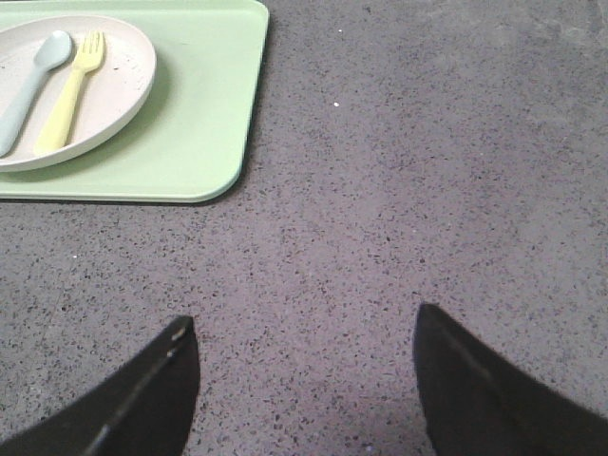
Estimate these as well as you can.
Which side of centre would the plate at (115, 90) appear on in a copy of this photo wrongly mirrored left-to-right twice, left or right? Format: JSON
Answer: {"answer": "left"}
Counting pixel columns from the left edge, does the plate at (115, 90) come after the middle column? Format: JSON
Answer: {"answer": "no"}
